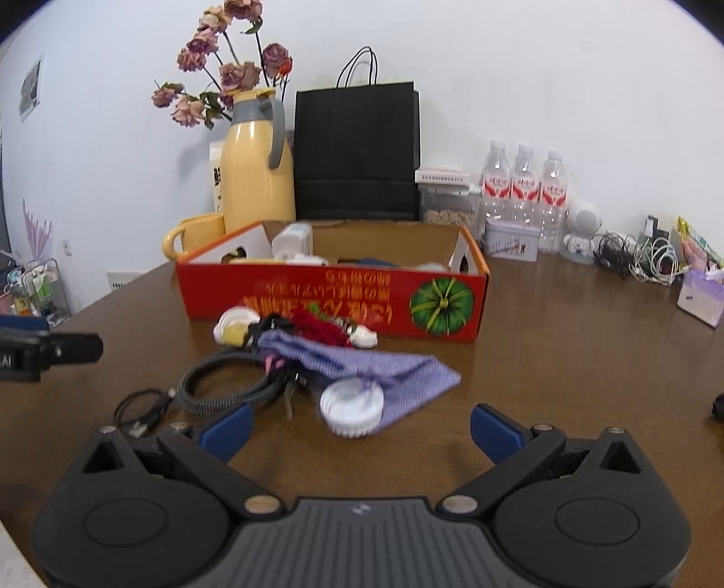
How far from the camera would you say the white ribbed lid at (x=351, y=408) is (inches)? about 8.2 inches
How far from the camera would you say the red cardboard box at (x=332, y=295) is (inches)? about 12.3 inches
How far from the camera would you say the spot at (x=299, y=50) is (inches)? about 23.4 inches
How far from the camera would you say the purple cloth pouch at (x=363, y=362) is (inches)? about 8.8 inches
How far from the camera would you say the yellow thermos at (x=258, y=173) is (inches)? about 20.3 inches
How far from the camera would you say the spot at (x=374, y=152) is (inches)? about 22.9 inches
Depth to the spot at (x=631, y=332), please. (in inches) about 13.0 inches
